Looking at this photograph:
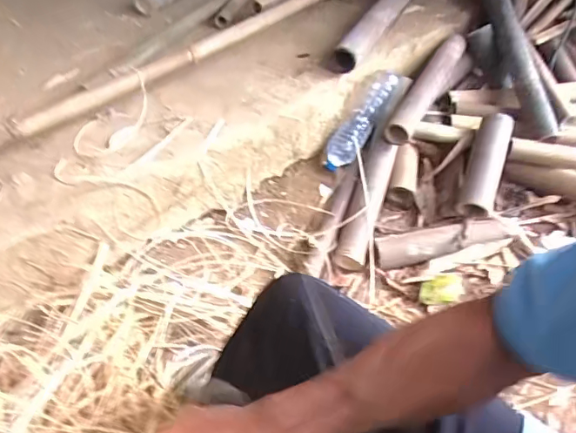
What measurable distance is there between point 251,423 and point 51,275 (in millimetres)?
769

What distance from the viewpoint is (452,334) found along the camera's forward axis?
1.305ft

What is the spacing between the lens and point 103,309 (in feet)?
3.127

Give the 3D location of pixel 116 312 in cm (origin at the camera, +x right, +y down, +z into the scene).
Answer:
(-33.6, 18.7, 96.3)

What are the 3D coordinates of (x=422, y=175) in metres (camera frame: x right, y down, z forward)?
(0.364, -0.111, 1.327)

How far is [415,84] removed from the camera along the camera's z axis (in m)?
1.352

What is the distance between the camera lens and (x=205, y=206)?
46.95 inches

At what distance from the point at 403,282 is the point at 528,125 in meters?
0.621

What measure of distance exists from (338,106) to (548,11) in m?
0.887

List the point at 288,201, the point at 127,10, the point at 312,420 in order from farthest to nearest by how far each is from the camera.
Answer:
the point at 127,10 → the point at 288,201 → the point at 312,420

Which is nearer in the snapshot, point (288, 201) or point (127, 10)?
point (288, 201)

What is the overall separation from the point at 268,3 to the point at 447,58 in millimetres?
548

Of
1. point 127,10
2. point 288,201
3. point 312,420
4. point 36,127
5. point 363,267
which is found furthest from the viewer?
point 127,10

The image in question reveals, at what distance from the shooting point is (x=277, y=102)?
1260 mm

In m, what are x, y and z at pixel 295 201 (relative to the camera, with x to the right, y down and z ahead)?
(0.020, -0.039, 1.308)

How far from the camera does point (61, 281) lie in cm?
101.0

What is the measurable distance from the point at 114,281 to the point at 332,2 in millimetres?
1043

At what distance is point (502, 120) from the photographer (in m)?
1.317

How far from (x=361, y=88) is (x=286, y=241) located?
0.490m

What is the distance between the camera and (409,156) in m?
1.330

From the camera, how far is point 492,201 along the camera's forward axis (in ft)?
4.385

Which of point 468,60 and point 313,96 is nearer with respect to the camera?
point 313,96
